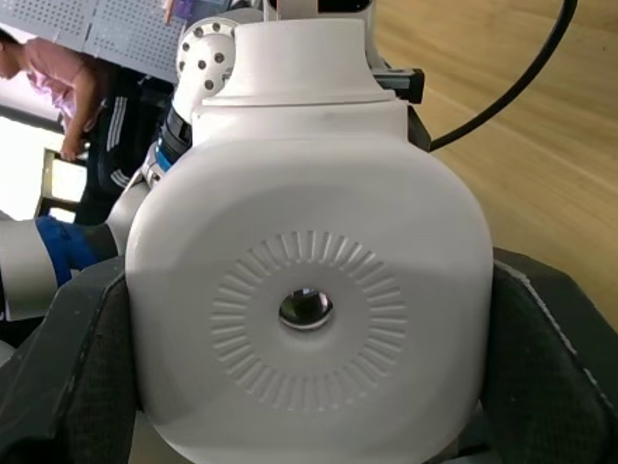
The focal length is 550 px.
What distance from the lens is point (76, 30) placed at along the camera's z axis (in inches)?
53.73

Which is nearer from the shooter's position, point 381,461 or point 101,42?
point 381,461

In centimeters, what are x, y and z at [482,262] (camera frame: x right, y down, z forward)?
(2.6, 0.5, 8.5)

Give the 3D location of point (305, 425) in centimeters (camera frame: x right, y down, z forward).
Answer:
(-0.1, 3.2, 9.1)

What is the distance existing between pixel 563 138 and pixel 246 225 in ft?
1.088

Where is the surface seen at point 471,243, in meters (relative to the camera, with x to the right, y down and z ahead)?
(0.024, 0.002, 0.084)

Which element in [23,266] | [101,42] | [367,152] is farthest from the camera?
[101,42]

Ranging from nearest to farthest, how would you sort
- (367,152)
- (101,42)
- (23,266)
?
(367,152) → (23,266) → (101,42)

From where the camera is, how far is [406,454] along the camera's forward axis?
9.3 centimetres

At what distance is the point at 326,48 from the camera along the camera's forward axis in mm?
91

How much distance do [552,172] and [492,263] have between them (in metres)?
0.304

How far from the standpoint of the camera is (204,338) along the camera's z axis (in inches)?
3.36

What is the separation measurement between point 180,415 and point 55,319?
2.9 centimetres

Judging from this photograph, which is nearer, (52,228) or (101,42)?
(52,228)

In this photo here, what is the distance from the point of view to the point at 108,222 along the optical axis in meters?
0.377

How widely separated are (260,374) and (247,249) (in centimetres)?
2.1

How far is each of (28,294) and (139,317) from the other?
27.8 cm

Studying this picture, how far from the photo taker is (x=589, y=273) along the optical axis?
1.079ft

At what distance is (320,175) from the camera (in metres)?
0.080

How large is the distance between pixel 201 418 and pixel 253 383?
11 millimetres

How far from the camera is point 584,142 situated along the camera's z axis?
34.8 cm

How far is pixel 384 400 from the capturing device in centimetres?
9.0

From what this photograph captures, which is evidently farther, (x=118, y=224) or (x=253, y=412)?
(x=118, y=224)
